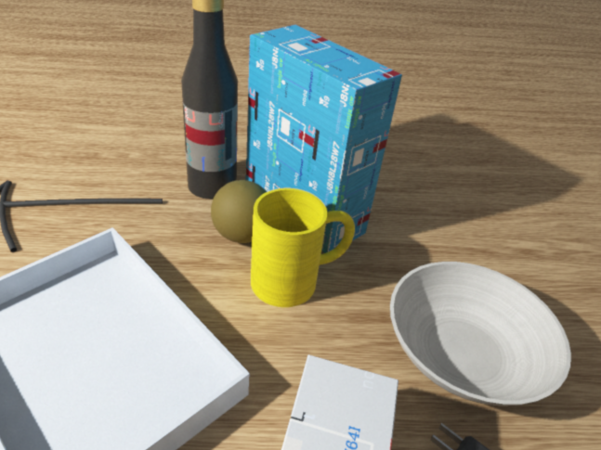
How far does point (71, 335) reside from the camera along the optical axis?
0.430m

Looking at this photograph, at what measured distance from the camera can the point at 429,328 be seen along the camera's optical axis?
473mm

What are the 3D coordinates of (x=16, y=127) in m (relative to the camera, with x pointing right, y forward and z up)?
(-0.394, 0.674, 0.135)

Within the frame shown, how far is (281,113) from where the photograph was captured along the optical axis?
503 millimetres

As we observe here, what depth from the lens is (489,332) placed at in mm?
476

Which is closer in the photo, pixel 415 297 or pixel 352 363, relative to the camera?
pixel 352 363

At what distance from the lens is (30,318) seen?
0.438m

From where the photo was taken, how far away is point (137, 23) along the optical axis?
3.308ft

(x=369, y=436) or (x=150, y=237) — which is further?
(x=150, y=237)

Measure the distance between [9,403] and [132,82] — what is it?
570mm

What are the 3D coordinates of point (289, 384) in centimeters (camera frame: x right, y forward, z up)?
(-0.9, 41.9, -13.1)

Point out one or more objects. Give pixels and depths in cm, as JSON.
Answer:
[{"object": "bottle", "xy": [209, 98], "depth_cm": 50.8}, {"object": "bowl", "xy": [479, 334], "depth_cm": 47.4}]

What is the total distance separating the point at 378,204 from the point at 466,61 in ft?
1.740

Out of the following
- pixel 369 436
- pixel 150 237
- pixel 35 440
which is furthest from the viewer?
pixel 150 237

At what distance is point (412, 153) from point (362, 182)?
0.772ft

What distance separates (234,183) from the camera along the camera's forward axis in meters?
0.514

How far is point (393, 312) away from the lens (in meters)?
0.435

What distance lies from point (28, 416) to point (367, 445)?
0.252 metres
